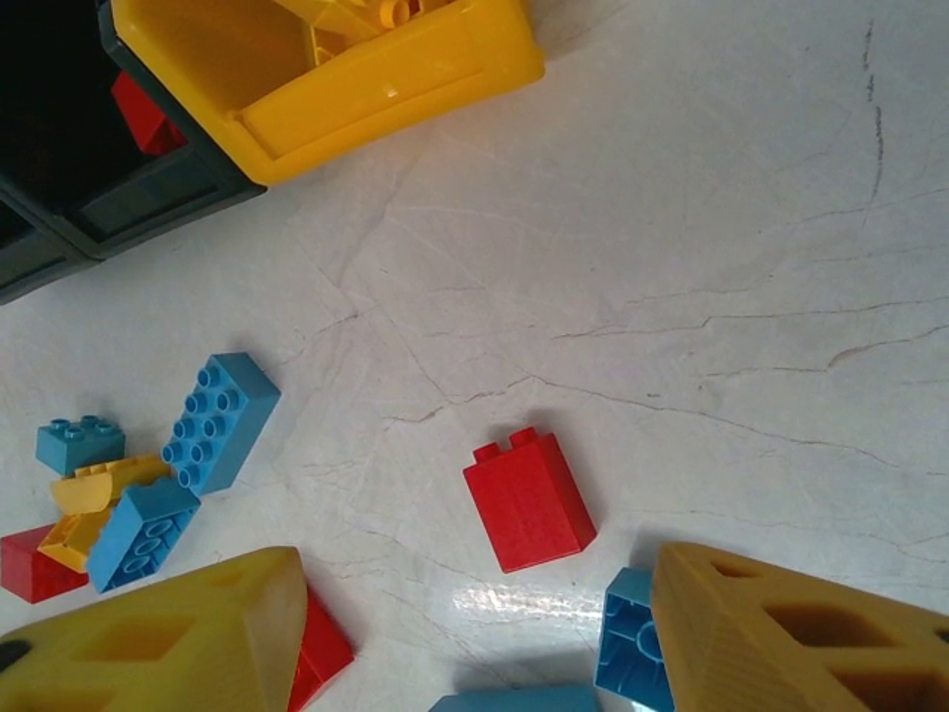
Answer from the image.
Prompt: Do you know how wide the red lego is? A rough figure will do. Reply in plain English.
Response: 4 cm wide.

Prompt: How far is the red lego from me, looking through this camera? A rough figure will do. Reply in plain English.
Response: 19 cm or so.

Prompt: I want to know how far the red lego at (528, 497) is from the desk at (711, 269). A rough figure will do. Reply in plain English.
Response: About 9 cm apart.

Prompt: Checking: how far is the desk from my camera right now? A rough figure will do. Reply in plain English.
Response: It's about 18 cm away.

